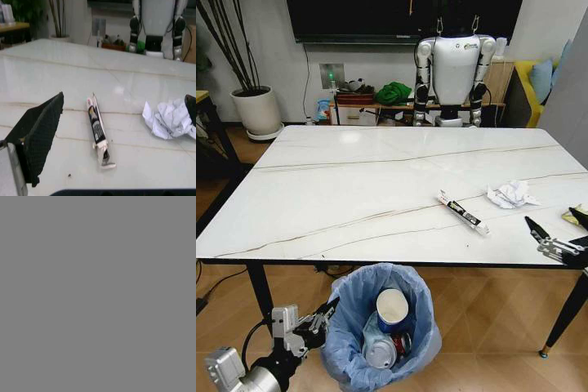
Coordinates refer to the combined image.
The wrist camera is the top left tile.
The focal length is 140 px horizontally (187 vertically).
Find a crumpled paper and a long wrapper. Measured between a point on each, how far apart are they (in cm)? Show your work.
Crumpled paper: pixel (172, 118), depth ≈ 34.5 cm
Long wrapper: pixel (98, 135), depth ≈ 30.2 cm
Offset in the image plane ≈ 18.0 cm
Depth offset = 34.5 - 30.2 = 4.3 cm
Straight-line distance = √(offset in the image plane² + depth offset²) = √(18.0² + 4.3²) = 18.5 cm
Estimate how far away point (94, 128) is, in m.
0.322
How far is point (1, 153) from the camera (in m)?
0.063
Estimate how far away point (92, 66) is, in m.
0.682
